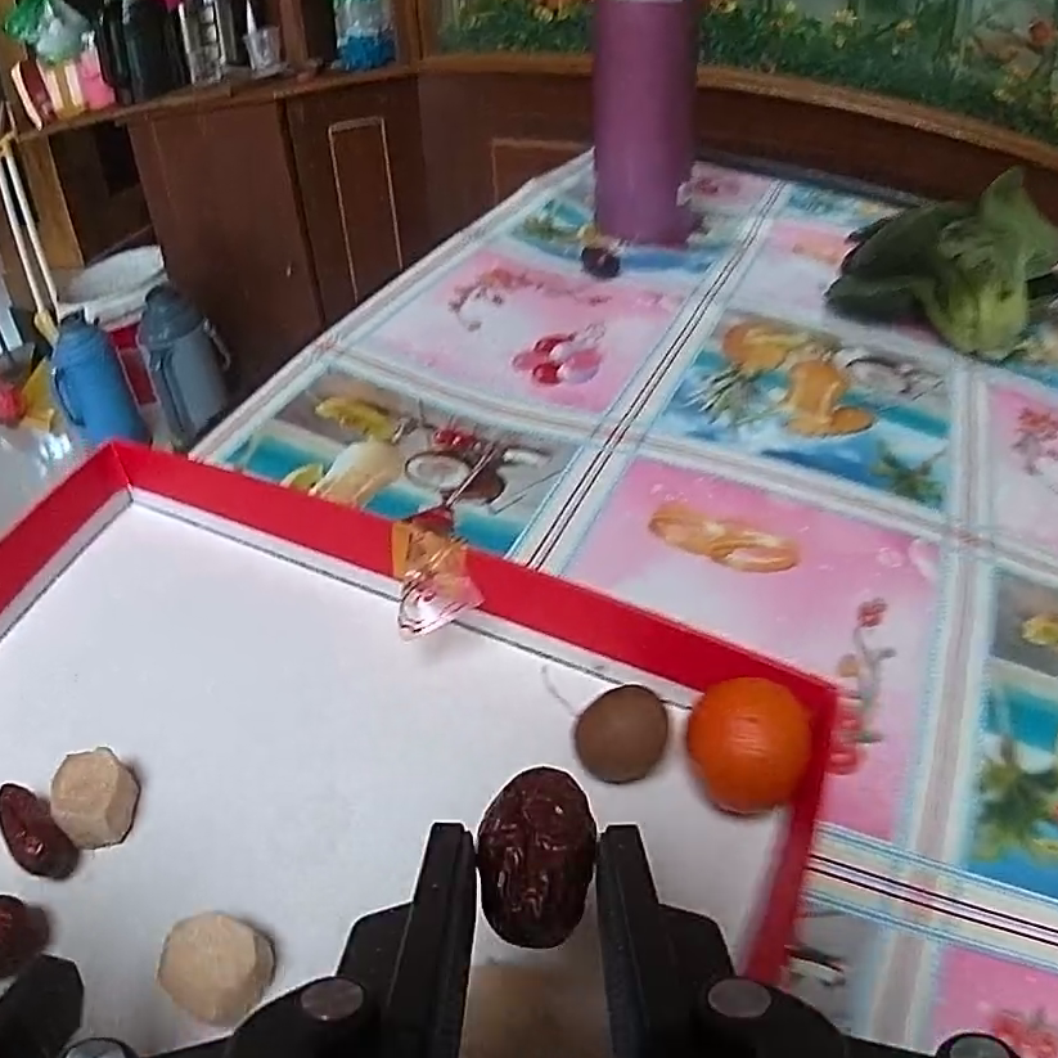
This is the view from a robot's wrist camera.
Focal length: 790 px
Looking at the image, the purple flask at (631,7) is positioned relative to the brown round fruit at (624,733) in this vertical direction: up.
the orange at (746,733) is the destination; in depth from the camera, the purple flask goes closer
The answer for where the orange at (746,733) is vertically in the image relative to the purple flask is down.
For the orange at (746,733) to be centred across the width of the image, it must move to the left.
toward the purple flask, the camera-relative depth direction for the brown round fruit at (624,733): farther
